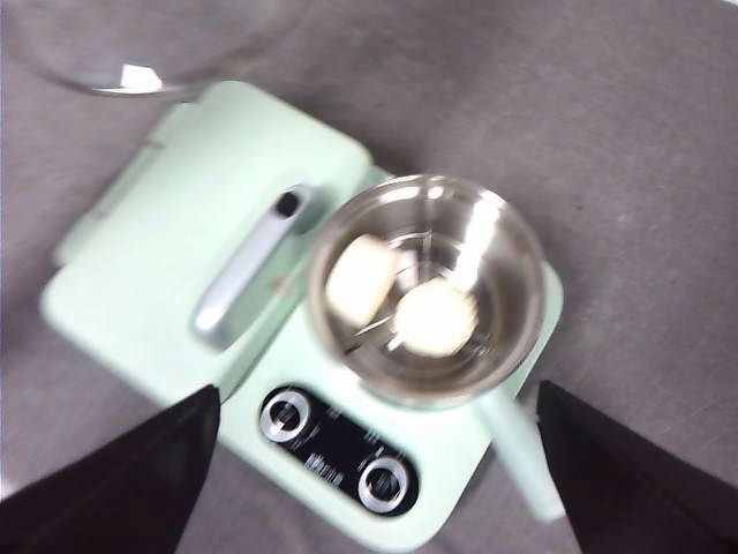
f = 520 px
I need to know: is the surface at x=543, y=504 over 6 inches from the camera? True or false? True
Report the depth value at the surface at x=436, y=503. About 37.1 centimeters
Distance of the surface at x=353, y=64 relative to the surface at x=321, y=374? About 33.5 centimeters
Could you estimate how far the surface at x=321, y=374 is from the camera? About 40.1 centimeters
